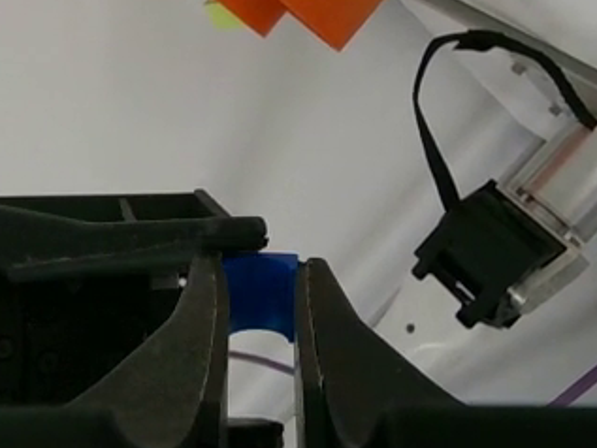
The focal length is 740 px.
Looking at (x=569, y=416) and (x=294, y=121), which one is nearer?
(x=569, y=416)

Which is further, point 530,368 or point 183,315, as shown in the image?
point 530,368

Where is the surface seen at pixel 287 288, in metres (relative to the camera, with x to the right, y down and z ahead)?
(-0.002, 0.012, 0.142)

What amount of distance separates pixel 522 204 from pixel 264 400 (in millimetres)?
487

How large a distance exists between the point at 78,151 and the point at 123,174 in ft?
0.178

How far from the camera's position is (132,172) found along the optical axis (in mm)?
780

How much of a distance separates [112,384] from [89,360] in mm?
132

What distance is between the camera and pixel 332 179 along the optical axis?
0.876m

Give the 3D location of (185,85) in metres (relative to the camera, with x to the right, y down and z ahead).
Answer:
(-0.117, -0.143, 0.751)

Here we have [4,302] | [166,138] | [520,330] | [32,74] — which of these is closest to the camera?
[4,302]

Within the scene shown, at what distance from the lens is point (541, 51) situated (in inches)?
18.83

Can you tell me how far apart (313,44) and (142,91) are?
0.188 meters

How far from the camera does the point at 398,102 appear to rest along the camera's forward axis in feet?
2.797

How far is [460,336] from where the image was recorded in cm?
50.4

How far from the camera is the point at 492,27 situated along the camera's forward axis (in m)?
0.543

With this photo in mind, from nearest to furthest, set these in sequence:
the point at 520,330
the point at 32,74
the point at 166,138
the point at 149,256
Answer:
the point at 149,256
the point at 32,74
the point at 166,138
the point at 520,330

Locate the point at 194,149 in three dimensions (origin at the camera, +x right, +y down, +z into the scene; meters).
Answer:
(-0.112, -0.081, 0.793)

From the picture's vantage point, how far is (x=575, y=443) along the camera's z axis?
0.034 m

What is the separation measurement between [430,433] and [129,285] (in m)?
0.180

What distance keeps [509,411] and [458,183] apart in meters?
0.926

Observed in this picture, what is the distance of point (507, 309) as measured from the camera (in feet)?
1.634

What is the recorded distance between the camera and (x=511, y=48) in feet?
1.609
